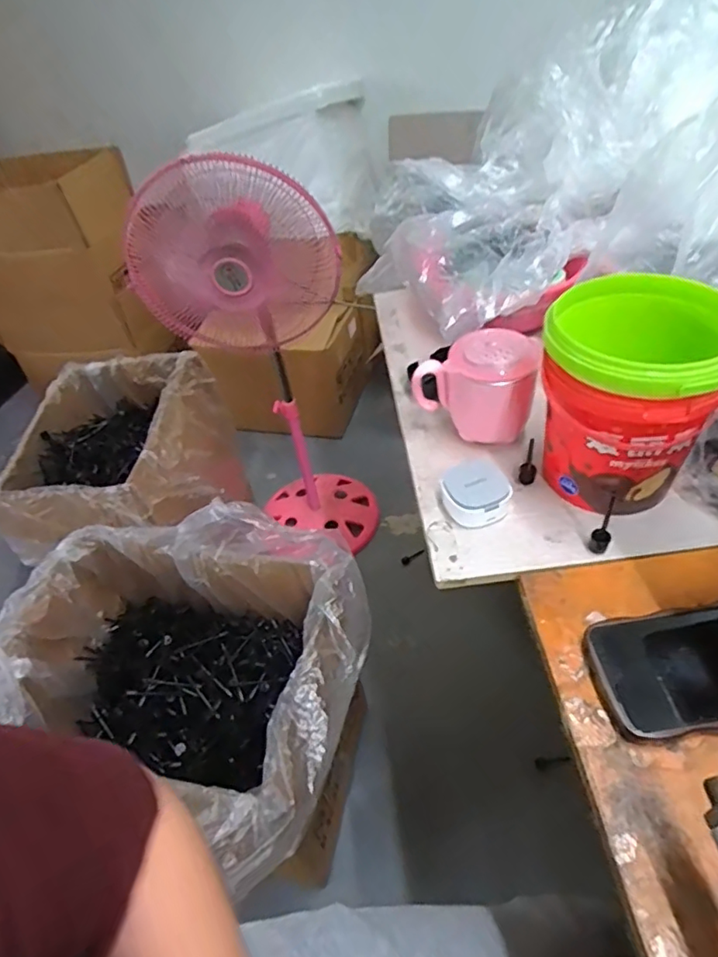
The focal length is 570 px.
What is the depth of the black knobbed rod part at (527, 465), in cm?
52.7
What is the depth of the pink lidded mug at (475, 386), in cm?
54.0
